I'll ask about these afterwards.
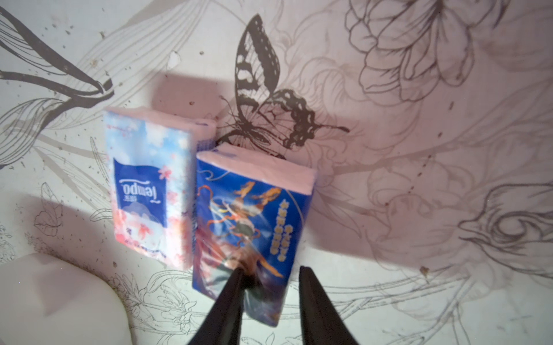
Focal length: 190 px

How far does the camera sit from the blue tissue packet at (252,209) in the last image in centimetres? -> 7.8 cm.
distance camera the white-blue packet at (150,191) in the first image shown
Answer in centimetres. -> 9.5 cm.
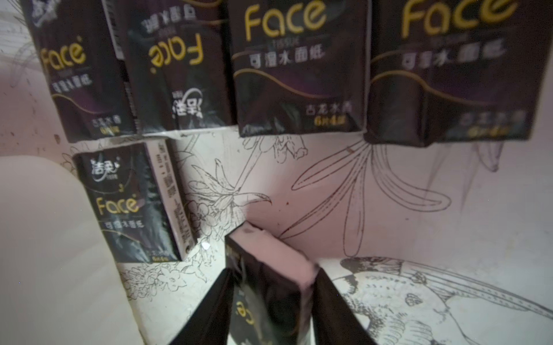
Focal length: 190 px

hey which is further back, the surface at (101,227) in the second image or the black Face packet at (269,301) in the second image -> The surface at (101,227) in the second image.
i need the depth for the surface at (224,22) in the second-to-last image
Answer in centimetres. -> 9.4 cm.
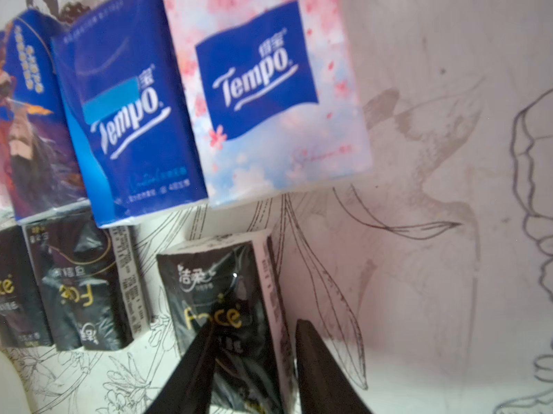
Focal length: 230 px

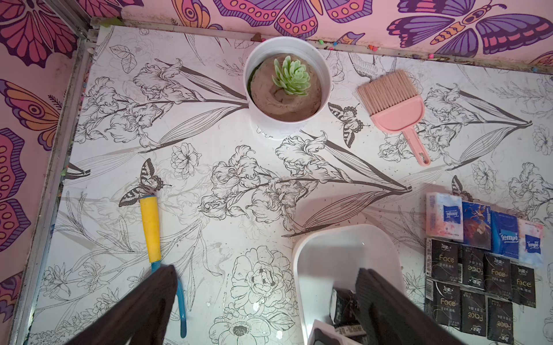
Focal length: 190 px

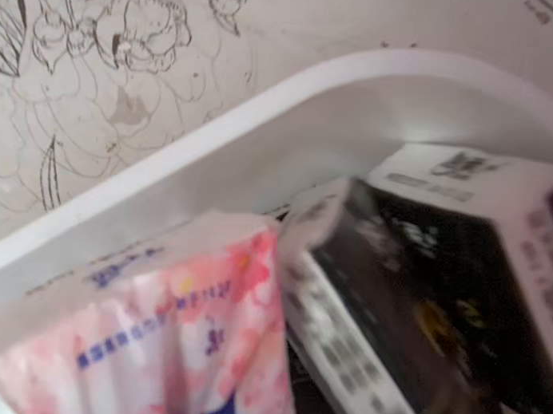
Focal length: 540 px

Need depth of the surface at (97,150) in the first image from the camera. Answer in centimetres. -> 14.4 cm.
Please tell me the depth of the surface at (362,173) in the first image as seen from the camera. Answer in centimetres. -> 9.0 cm.
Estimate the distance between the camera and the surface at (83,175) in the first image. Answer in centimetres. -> 15.6 cm.
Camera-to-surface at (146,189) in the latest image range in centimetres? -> 11.4 cm.
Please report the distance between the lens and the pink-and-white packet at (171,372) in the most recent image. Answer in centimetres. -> 8.3 cm.
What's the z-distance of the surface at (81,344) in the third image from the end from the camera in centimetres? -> 11.2 cm.
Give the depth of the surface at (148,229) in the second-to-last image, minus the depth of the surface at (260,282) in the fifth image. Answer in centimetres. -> 23.0 cm.
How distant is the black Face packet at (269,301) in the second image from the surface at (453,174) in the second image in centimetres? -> 9.3 cm.
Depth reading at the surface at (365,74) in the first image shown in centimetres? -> 8.1 cm.
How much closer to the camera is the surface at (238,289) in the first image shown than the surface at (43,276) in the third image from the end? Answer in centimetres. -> 2.6 cm.
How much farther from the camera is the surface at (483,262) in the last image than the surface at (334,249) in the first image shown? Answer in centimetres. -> 2.5 cm.
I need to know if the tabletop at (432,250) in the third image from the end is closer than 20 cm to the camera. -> Yes.
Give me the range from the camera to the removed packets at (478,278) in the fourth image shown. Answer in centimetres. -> 33.7 cm.
